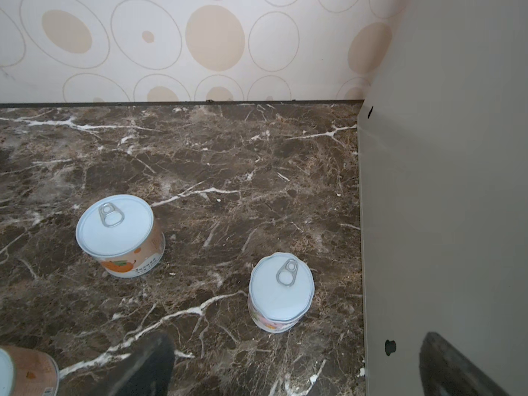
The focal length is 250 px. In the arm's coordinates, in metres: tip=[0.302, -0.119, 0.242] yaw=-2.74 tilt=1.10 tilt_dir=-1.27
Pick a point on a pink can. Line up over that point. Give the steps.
Pink can: pixel (281, 291)
Going straight down, the gripper lands at: (253, 382)
Error right in the picture ≈ 0.019 m
Error up in the picture ≈ 0.076 m
Picture right, in the arm's axes = (cos(yaw), sin(yaw)) = (cos(-2.74), sin(-2.74)) = (-0.920, -0.391)
Picture up, in the arm's axes = (-sin(yaw), cos(yaw)) = (0.391, -0.920)
Move = error right × picture right + error up × picture up = 0.019 × (-0.920, -0.391) + 0.076 × (0.391, -0.920) = (0.012, -0.077) m
New position = tip + move = (0.302, -0.119) + (0.012, -0.077) = (0.314, -0.196) m
Distance to move = √(0.012² + (-0.077)²) = 0.078 m
Lined up before moving (within 0.02 m)? 0.078 ≥ 0.02, so no
